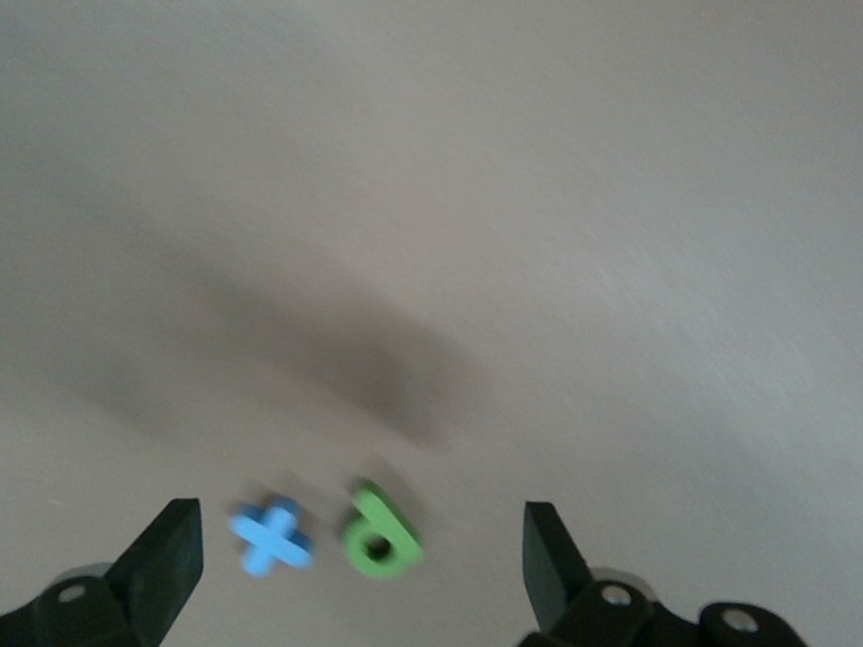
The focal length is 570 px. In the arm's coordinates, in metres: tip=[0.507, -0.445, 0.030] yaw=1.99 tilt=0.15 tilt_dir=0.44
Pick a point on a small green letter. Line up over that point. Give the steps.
Small green letter: at (382, 545)
Spot straight below the gripper: (368, 470)
Offset right in the image ~ 0.004 m
Offset up in the image ~ -0.029 m
Image right, in the arm's axes = (cos(yaw), sin(yaw)) = (cos(1.99), sin(1.99)) = (-0.407, 0.913)
Image up, in the arm's axes = (-sin(yaw), cos(yaw)) = (-0.913, -0.407)
Move = offset right * image right + offset up * image up = 0.004 * (-0.407, 0.913) + (-0.029) * (-0.913, -0.407) = (0.025, 0.015) m
Goal = tip + move = (0.507, -0.445) + (0.025, 0.015) = (0.532, -0.430) m
Length of the move = sqrt(0.025**2 + 0.015**2) = 0.029 m
Lined up before moving (within 0.02 m)? 0.029 >= 0.02, so no
